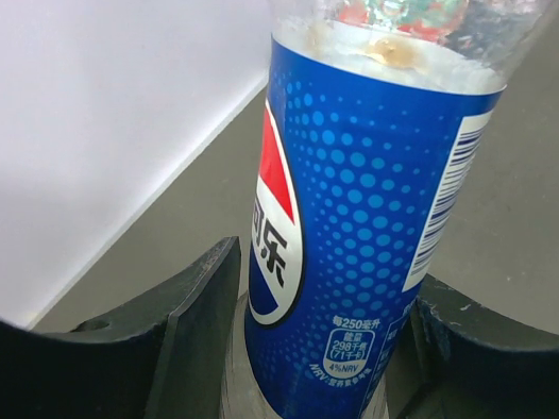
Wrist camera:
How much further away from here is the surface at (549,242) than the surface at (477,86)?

About 37.1 centimetres

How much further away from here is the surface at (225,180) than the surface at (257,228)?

About 59.3 centimetres

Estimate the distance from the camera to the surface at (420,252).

About 8.1 centimetres

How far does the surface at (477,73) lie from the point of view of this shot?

About 6.7 centimetres

